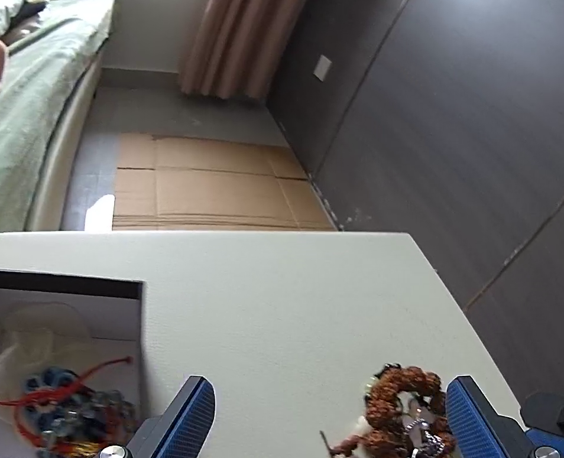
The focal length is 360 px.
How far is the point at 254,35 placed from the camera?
4.615 feet

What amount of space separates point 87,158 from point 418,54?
40.23 inches

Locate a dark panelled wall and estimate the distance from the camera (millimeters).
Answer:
(532, 79), 557 millimeters

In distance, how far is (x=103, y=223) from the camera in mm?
869

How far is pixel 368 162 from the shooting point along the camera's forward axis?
1.029 metres

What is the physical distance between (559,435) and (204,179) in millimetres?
1127

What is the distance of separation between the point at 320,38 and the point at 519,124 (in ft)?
3.123

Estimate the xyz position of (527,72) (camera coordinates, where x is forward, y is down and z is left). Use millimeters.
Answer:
(567, -341, -475)

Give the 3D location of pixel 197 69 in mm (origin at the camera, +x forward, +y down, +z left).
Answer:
(1424, -685, 372)

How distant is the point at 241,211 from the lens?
107.2 centimetres

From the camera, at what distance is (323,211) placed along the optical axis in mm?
1201

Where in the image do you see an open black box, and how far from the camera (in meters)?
(48, 380), 0.154 meters

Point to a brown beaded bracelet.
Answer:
[402,425]

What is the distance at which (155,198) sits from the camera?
3.290 ft

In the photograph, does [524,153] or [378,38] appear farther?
[378,38]

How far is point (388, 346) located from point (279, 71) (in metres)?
1.592

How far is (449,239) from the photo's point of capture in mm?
749

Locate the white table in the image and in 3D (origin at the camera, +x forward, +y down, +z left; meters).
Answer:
[278,309], at (0.269, 0.061, 0.003)

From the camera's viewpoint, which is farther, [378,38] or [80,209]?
[378,38]

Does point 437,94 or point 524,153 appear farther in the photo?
point 437,94

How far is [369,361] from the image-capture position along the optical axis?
25.6 centimetres
